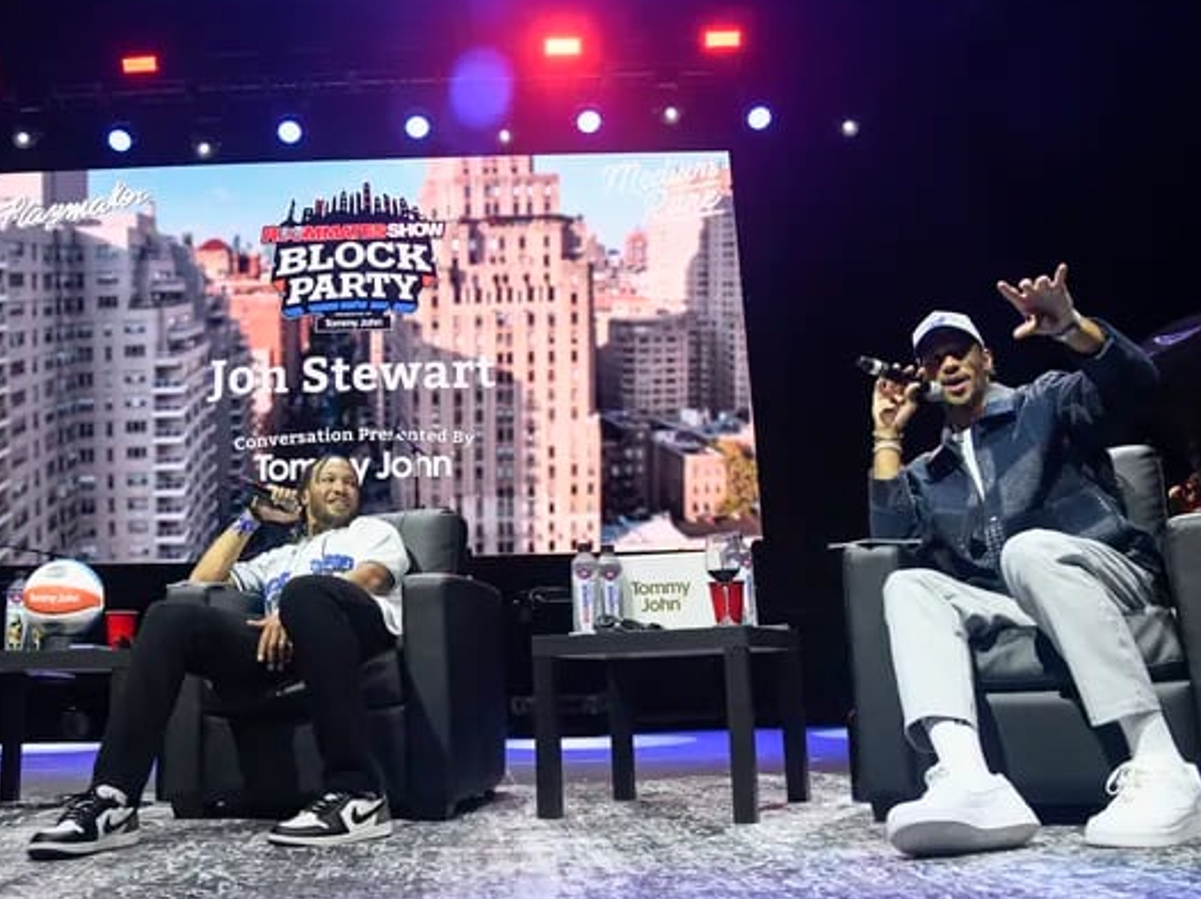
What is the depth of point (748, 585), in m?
3.465
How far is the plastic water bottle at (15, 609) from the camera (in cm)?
372.3
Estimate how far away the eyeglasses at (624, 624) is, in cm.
343.9
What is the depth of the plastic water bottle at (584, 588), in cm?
355.3
